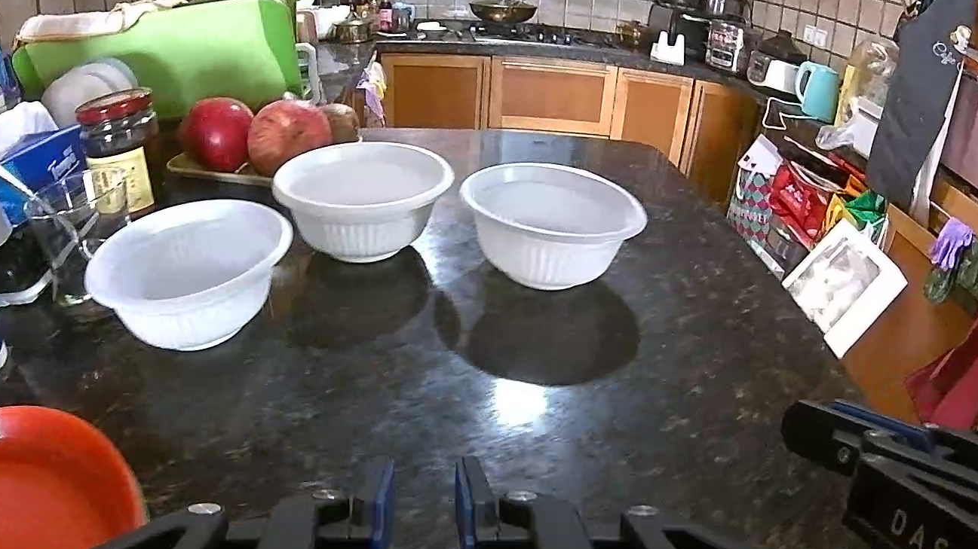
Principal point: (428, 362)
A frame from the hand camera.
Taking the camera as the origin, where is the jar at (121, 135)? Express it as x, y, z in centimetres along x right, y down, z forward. (-25.0, -16.4, 38.3)
